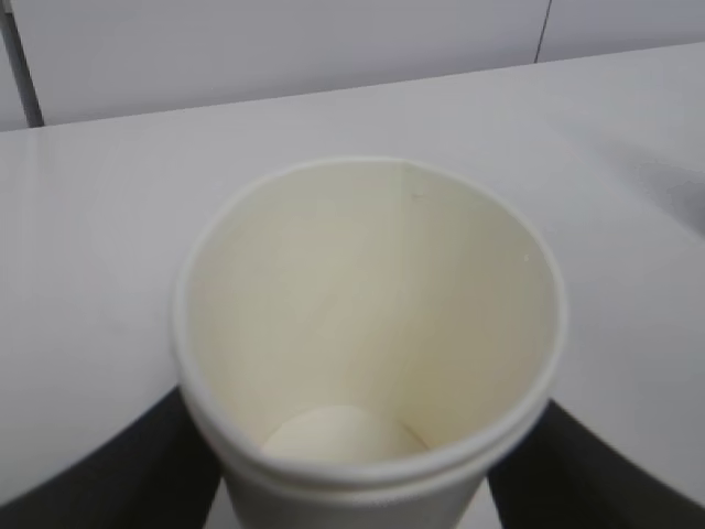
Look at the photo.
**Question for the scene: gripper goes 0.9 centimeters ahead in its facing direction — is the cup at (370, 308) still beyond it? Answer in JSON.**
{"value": true}

